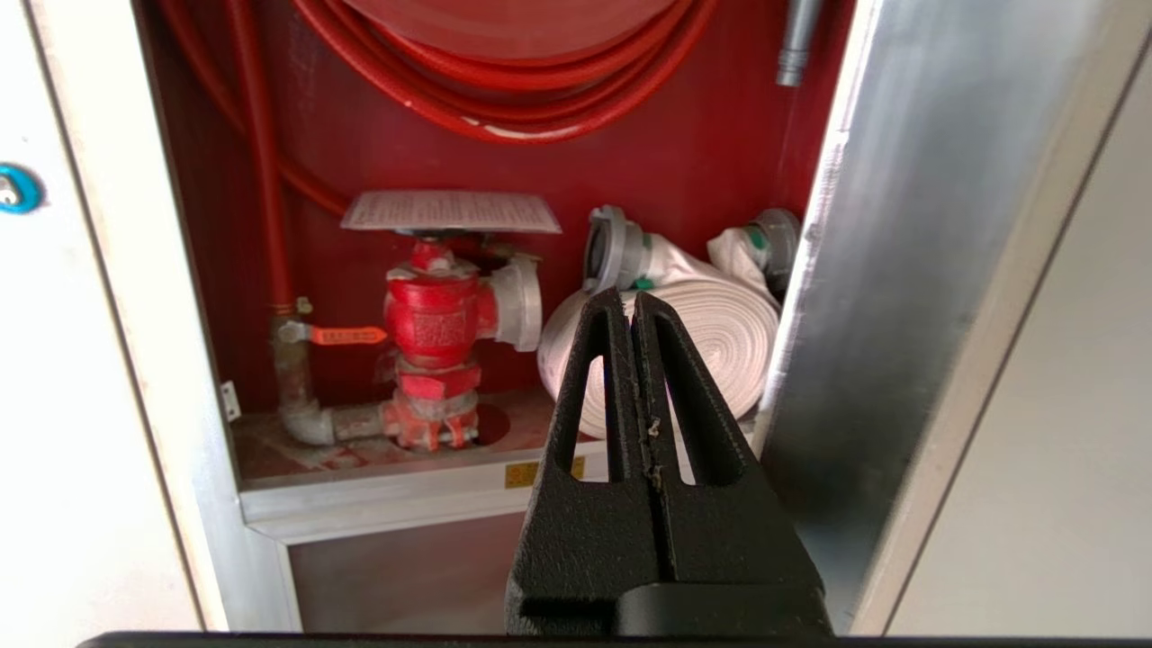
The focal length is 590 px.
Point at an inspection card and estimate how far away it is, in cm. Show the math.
Position in the image: (450, 212)
Endpoints: (345, 212), (552, 212)
Size in pixels = 552 − 345 = 207 px
Actual size ≈ 20.4 cm
Distance = focal length × actual size ÷ size in pixels = 590 × 20.4 ÷ 207 = 58.1 cm
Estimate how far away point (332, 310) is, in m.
0.700
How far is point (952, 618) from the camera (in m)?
0.630
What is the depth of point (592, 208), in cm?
74.2
